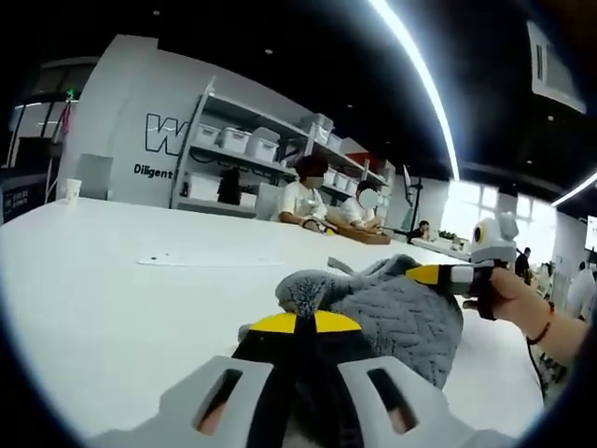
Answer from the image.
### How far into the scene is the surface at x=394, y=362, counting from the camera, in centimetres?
5.5 cm or so.

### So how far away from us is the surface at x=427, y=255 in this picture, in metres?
The depth is 1.119 m.

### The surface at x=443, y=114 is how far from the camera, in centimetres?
Depth: 185.5 cm.

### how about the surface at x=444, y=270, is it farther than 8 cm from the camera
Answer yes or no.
yes

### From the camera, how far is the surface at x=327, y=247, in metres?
The depth is 0.749 m.

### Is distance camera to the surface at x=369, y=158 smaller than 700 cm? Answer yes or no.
yes

